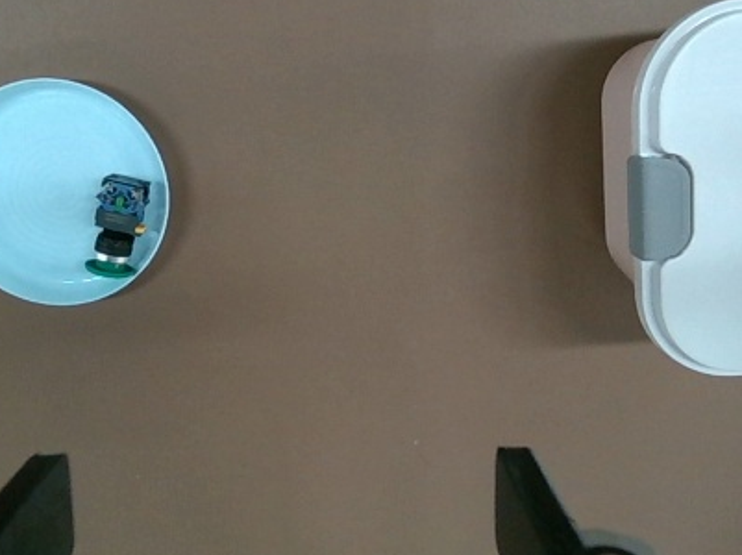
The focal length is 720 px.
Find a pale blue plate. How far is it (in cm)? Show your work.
Location: (28, 154)
Edges: (53, 80), (53, 304)
Apparent span = 304 - 80 = 224 px
True span ≈ 18.2 cm
Distance from the camera = focal length × true span / apparent span = 720 × 18.2 / 224 = 58.5 cm
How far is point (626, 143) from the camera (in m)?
0.455
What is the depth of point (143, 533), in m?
0.646
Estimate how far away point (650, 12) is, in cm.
55.4
